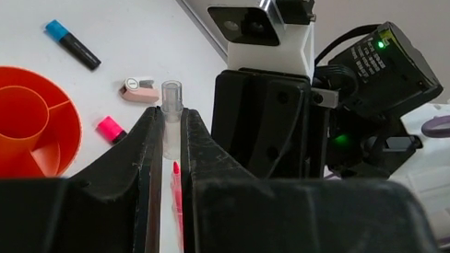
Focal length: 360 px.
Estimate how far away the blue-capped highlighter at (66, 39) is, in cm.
58.7
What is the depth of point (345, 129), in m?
0.312
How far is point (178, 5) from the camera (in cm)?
86.2
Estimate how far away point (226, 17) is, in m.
0.224
